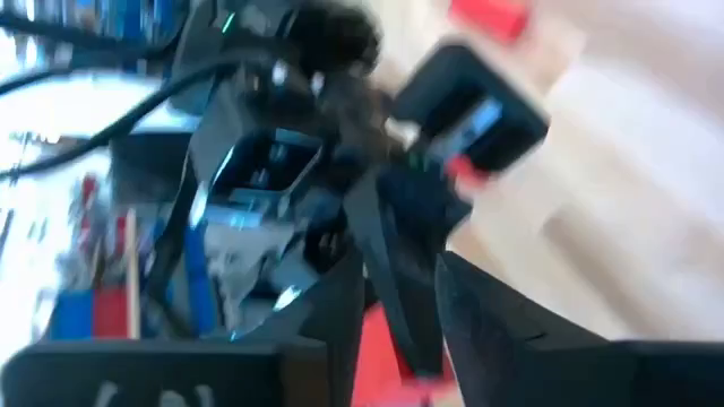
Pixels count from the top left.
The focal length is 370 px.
**How far is the red bar block at (501, 18) in front of your fingers, counting only the gripper's forward direction?**
approx. 0.277 m

**Q: Based on the wrist camera image, which vertical direction must the end effector shift to point directly at the red bar block at (501, 18)?**
up

**In this wrist-cam shot, is the red bar block at (501, 18) right of the fingers? Answer yes or no.**
yes

